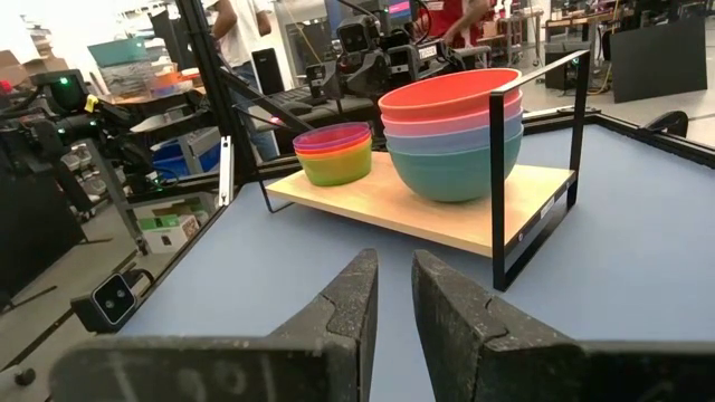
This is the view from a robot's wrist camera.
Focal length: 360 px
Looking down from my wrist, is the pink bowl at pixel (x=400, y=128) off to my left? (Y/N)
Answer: N
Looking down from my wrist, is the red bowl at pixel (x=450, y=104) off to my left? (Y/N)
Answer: N
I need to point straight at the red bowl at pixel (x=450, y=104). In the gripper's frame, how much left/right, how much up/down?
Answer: right by 68 mm, up by 26 mm
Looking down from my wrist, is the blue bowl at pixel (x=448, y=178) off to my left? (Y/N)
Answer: N
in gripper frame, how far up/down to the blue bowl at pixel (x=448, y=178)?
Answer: down by 45 mm
